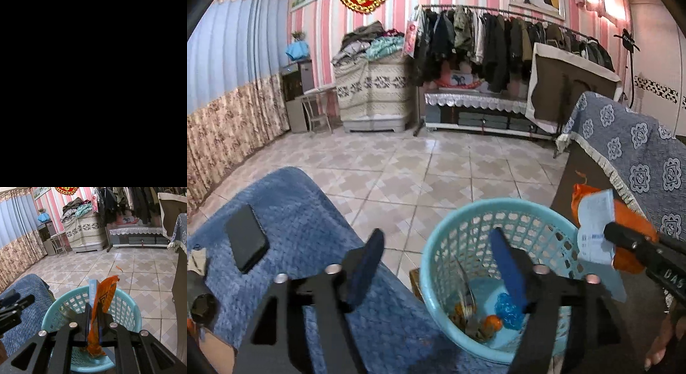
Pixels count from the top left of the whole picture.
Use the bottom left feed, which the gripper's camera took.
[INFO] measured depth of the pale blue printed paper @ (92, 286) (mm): 126
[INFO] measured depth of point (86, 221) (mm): 1658
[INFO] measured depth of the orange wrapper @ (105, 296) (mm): 129
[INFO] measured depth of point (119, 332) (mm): 68
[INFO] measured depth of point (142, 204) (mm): 1073
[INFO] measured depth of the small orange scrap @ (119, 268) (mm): 1268
